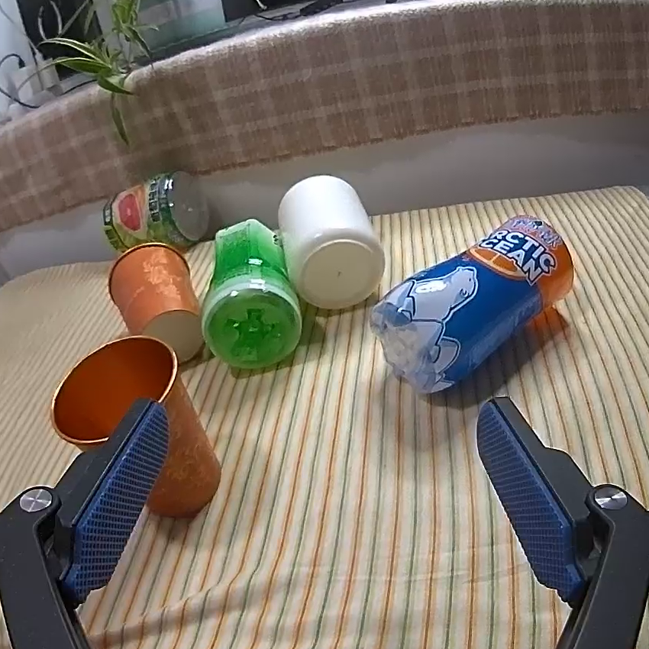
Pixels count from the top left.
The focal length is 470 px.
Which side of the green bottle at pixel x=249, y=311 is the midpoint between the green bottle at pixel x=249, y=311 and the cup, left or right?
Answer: Left.
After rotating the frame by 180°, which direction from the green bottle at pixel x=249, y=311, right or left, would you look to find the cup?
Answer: Right.
